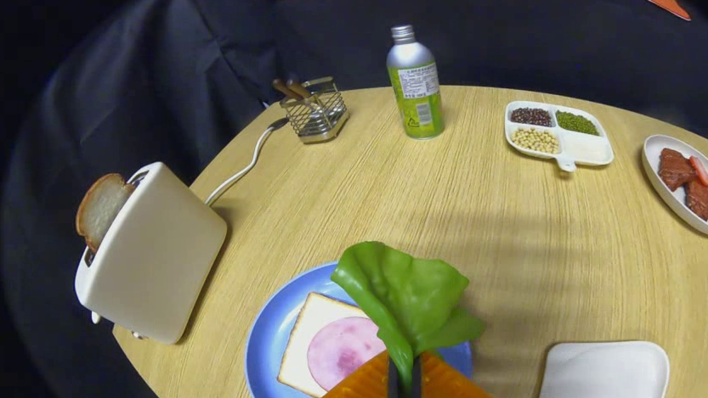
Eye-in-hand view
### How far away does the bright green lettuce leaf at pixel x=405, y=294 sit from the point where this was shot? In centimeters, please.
14.3 centimeters

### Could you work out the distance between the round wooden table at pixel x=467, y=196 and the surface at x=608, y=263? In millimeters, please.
185 millimeters

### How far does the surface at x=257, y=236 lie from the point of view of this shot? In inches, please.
15.3 inches

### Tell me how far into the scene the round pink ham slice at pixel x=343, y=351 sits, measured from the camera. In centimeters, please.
19.4 centimeters

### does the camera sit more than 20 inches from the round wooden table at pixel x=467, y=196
nope

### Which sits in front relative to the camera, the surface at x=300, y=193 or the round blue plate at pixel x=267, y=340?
the round blue plate at pixel x=267, y=340

